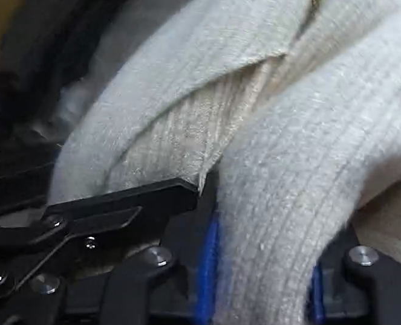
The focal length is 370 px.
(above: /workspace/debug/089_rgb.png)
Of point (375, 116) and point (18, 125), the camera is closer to point (375, 116).
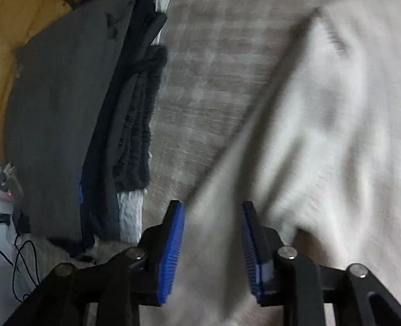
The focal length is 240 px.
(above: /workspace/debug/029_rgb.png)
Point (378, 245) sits 0.120 metres from the camera.
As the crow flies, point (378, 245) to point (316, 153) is 0.079 metres.
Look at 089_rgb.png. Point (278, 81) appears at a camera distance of 0.124 metres.
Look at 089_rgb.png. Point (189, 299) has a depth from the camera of 0.076 metres.
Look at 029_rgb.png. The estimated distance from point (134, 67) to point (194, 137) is 0.083 metres.
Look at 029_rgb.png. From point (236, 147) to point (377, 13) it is 0.166 metres.
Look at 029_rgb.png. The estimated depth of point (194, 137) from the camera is 0.201 metres.
